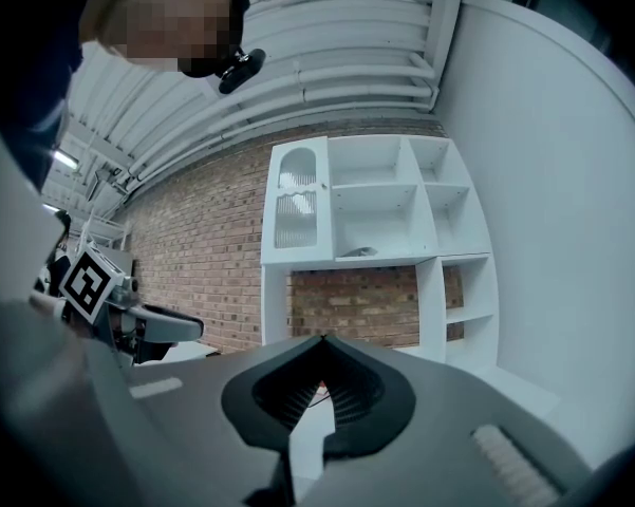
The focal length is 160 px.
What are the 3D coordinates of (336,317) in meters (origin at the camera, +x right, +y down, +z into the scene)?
(0.104, 0.354, 0.842)

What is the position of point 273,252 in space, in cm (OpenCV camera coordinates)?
(-17.9, -0.3, 63.6)

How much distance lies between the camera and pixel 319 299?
34.66 inches

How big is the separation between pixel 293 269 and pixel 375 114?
146.6 centimetres

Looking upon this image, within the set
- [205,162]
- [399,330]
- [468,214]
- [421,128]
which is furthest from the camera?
[205,162]

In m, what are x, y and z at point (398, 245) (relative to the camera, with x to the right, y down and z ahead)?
(0.429, -0.044, 0.786)

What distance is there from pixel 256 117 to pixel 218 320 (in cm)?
175.7

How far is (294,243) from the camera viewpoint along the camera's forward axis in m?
0.633

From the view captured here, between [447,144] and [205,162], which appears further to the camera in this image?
[205,162]

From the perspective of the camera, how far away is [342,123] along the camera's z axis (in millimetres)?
1135

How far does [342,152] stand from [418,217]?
1.769 ft

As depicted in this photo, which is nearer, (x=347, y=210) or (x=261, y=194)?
(x=347, y=210)

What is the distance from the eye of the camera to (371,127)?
3.514 feet

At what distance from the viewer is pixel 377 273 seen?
84.7cm

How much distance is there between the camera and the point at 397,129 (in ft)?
3.353

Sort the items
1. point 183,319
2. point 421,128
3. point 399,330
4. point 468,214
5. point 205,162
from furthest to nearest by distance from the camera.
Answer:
point 205,162 > point 421,128 > point 399,330 > point 468,214 > point 183,319

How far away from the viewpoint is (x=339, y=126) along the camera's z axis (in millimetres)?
1131

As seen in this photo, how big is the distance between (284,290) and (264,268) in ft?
0.741

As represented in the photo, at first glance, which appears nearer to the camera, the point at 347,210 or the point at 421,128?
the point at 347,210

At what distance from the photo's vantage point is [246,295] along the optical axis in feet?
3.189

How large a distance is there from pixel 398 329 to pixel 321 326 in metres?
0.429

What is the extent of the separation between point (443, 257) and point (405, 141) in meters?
0.610

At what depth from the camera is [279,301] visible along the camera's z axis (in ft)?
2.448
